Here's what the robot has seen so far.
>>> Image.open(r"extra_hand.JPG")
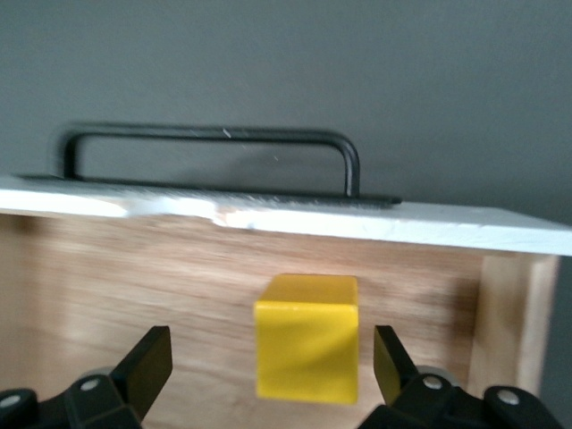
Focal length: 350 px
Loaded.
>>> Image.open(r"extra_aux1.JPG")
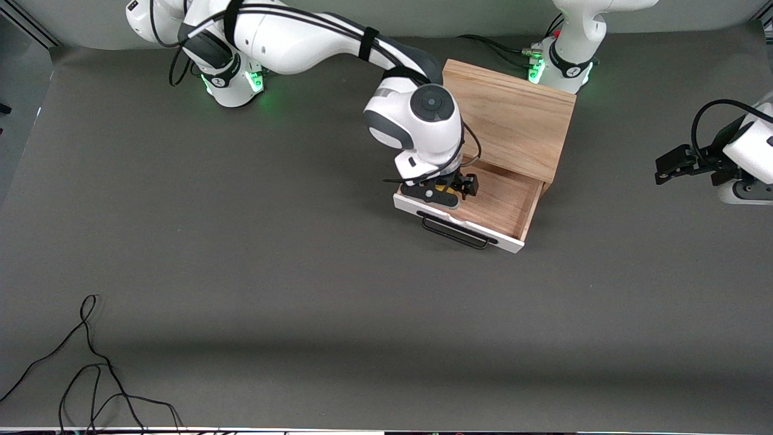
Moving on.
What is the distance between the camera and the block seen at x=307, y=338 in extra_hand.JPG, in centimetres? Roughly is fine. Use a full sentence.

The block seen at x=307, y=338 in extra_hand.JPG sits 16 cm from the camera.

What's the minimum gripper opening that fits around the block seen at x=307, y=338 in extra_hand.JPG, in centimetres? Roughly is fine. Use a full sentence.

The block seen at x=307, y=338 in extra_hand.JPG is roughly 5 cm across.

